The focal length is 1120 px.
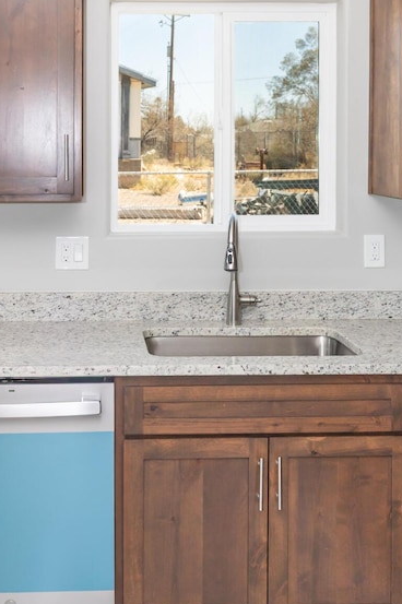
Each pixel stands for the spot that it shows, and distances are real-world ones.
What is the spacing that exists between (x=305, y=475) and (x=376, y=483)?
20cm

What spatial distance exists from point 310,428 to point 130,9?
1627 millimetres

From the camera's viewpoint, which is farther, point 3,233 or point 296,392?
point 3,233

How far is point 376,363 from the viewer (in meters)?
3.07

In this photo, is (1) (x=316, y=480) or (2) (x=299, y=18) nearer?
(1) (x=316, y=480)

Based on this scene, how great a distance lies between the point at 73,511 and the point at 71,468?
0.40 feet

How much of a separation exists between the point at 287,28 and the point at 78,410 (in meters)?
1.65

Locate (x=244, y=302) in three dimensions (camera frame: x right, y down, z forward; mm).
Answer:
(146, 0, 3796)

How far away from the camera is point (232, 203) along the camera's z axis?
3927mm

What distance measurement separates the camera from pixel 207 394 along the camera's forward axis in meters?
3.08

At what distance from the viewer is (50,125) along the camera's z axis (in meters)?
3.44

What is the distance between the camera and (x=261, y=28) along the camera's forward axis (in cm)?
390

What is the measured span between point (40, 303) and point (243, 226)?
0.74m

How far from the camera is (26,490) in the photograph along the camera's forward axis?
3034 millimetres

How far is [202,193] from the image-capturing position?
394 centimetres

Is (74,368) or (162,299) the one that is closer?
(74,368)

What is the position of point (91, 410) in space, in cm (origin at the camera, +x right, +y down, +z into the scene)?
(-30, 29, 301)

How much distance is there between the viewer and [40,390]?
9.88ft

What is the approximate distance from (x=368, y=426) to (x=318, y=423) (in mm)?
144

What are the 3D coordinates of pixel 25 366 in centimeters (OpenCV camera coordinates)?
(-47, 17, 299)

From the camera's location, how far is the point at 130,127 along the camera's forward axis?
3899mm
